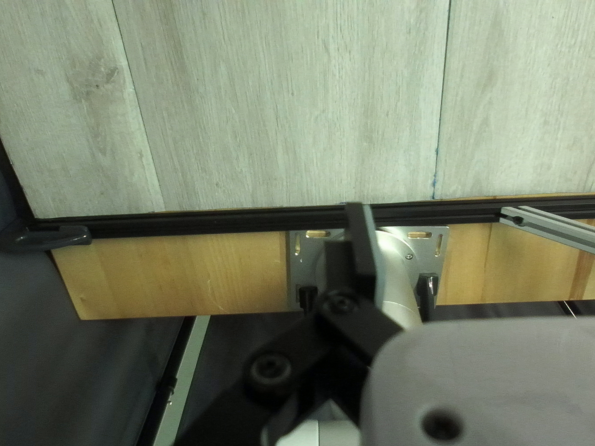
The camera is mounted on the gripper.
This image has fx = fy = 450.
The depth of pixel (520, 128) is 45.1 centimetres.
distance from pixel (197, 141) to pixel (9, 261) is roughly 26.2 centimetres
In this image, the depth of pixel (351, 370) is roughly 10.7 centimetres.
